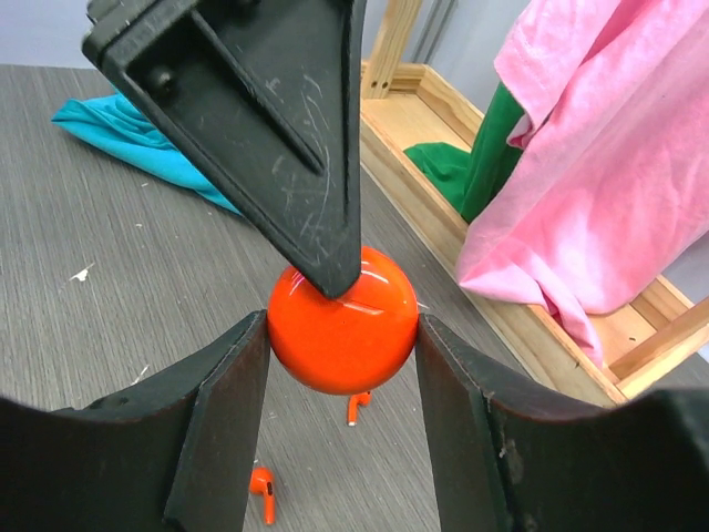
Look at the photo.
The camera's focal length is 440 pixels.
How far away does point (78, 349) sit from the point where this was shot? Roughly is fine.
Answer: Approximately 30 cm.
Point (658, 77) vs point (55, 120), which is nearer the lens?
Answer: Point (658, 77).
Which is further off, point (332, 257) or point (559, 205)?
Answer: Point (559, 205).
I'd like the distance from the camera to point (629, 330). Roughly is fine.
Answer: Approximately 49 cm.
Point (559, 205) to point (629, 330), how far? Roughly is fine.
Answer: Approximately 18 cm.
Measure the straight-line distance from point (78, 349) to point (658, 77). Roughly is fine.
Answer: Approximately 45 cm.
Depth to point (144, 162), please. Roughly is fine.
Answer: Approximately 42 cm.
